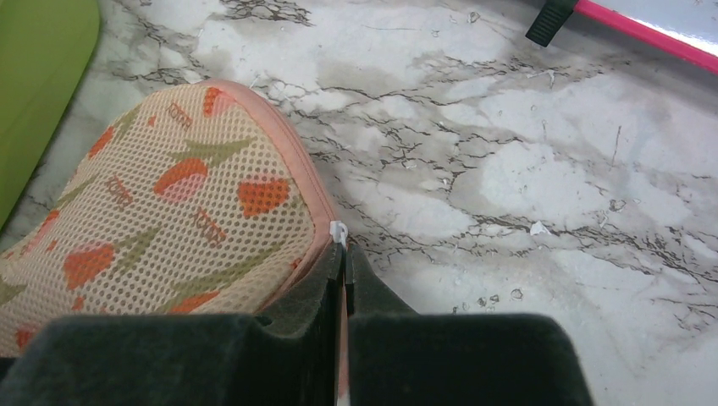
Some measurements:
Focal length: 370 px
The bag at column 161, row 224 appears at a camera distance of 15.9 cm.
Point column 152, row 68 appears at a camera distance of 25.1 cm.
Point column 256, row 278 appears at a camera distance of 14.2 cm.
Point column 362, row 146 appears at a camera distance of 22.1 cm.
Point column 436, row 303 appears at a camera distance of 20.1 cm.
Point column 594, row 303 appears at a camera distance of 19.0 cm.
